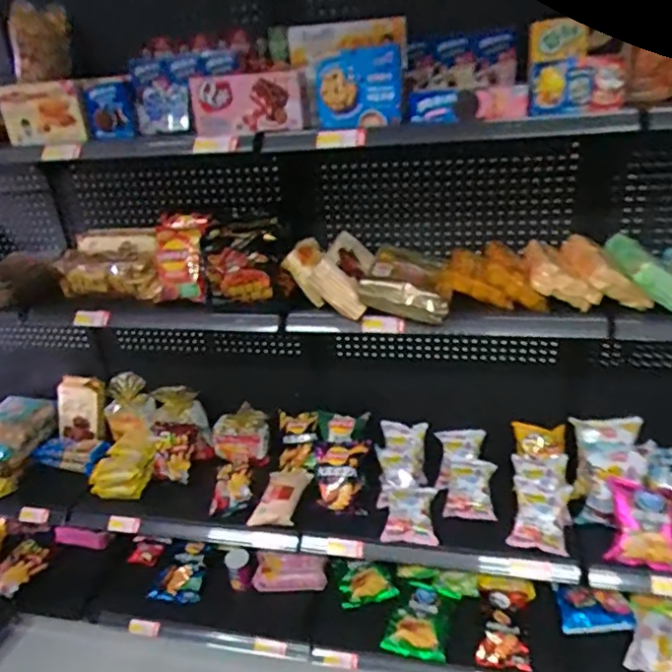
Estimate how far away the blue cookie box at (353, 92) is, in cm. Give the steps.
Edges: (313, 86), (402, 86)
Actual span ≈ 17.1 cm
Span in the image = 402 − 313 = 89 px
Focal length ≈ 560 px
Depth = focal length × actual span / span in the image = 560 × 17.1 / 89 = 107.6 cm
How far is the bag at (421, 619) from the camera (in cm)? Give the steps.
Edges: (426, 587), (411, 658)
Actual span ≈ 20.9 cm
Span in the image = √((426 − 411)² + (658 − 587)²) = 73 px
Depth = focal length × actual span / span in the image = 560 × 20.9 / 73 = 160.3 cm
